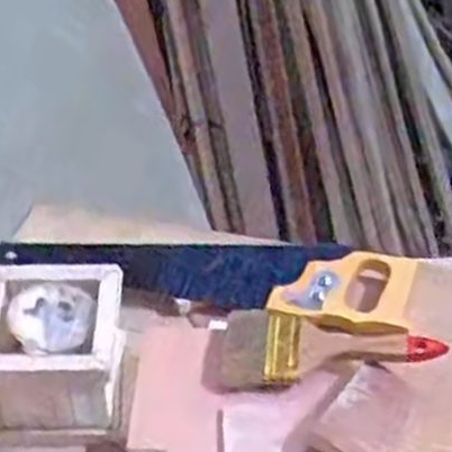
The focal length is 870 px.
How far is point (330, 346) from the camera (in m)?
0.750
